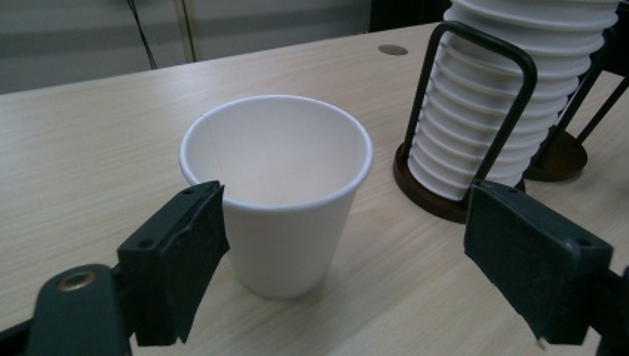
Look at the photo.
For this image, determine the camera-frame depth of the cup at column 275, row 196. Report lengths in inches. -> 8.2
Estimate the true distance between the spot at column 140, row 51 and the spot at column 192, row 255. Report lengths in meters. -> 1.468
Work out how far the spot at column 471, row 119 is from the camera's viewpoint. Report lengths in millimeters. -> 202
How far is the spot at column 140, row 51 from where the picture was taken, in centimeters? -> 127.3
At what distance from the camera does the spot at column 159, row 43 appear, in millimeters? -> 1294
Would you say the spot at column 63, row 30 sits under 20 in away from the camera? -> Nope.
